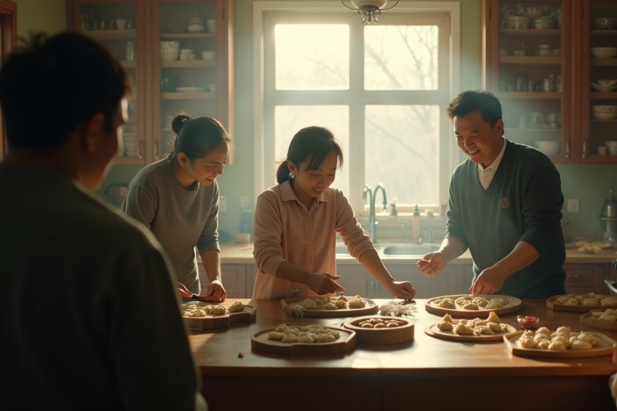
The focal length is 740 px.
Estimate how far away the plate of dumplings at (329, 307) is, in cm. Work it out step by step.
Edge pixels: (282, 306), (378, 305)
Real size ≈ 34.5 cm
Size in the image = √((378 − 282)² + (306 − 305)²) = 96 px
Distance = focal length × real size / size in the image = 740 × 34.5 / 96 = 265.9 cm
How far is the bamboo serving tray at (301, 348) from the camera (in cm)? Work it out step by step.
Edge pixels: (250, 342), (356, 340)
Real size ≈ 30.6 cm
Size in the image = √((356 − 250)² + (342 − 340)²) = 106 px
Distance = focal length × real size / size in the image = 740 × 30.6 / 106 = 213.6 cm
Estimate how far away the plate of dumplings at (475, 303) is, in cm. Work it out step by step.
Edge pixels: (425, 306), (521, 306)
Real size ≈ 34.8 cm
Size in the image = 521 − 425 = 96 px
Distance = focal length × real size / size in the image = 740 × 34.8 / 96 = 268.2 cm
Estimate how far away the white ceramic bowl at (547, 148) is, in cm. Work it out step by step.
Edge pixels: (535, 146), (559, 147)
Real size ≈ 15.5 cm
Size in the image = √((559 − 535)² + (147 − 146)²) = 24 px
Distance = focal length × real size / size in the image = 740 × 15.5 / 24 = 477.9 cm
